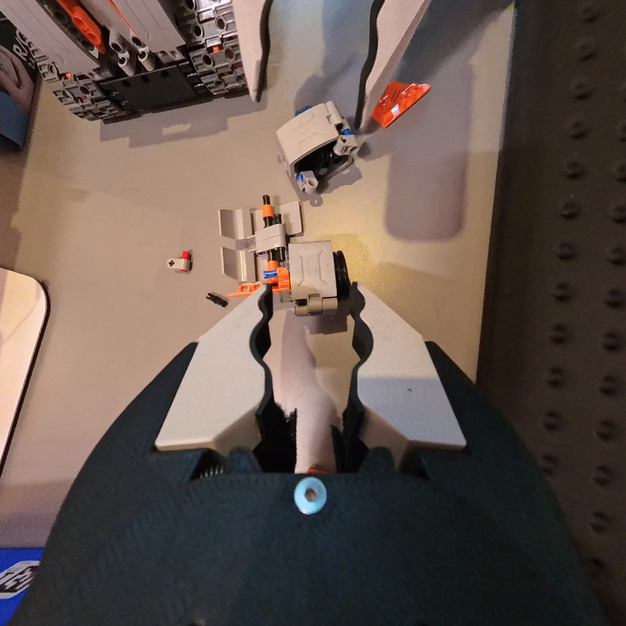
The distance of the black wheel seen at column 342, row 276 from the tabletop seen at column 101, row 210 is about 22 cm.
Relative to the camera, the black wheel seen at column 342, row 276 sits at a depth of 15 cm.
Measured from the camera, point column 9, row 478 is 22 cm away.
Of point column 364, row 42 and the tabletop seen at column 101, row 210, the more remote from the camera is the tabletop seen at column 101, row 210.
Point column 87, row 59 lies at roughly 17 cm from the camera.
Of point column 201, row 382 and point column 153, row 266, nearest the camera position is point column 201, row 382.
The range from the camera to point column 220, row 441 is 6 cm.
